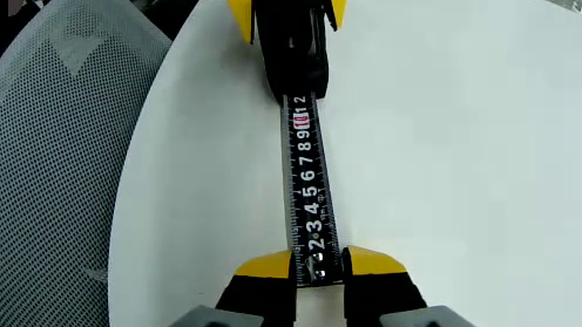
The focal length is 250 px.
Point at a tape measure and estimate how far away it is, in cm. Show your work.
Pixel: (308, 183)
Edge pixels: (286, 193), (328, 187)
Span in pixels = √((328 − 286)² + (193 − 187)²) = 42 px
Actual span ≈ 2.4 cm
Depth = focal length × actual span ÷ span in pixels = 250 × 2.4 ÷ 42 = 14.3 cm
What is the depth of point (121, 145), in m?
0.19
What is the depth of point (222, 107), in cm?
19.1
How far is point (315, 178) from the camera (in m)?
0.14
